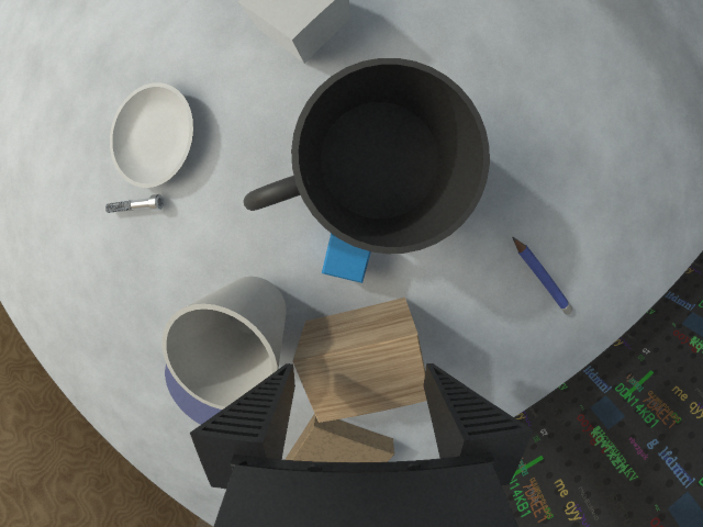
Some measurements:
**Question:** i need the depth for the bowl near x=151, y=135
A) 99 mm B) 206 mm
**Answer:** B

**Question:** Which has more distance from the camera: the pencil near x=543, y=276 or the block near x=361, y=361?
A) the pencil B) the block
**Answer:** A

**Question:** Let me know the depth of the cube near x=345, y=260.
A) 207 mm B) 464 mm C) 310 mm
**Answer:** A

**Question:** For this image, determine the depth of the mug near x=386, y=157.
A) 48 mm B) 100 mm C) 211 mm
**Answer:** C

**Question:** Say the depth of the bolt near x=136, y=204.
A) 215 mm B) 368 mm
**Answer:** A

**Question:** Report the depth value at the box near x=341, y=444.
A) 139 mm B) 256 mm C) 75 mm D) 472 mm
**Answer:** B

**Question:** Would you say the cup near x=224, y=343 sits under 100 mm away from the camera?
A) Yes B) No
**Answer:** B

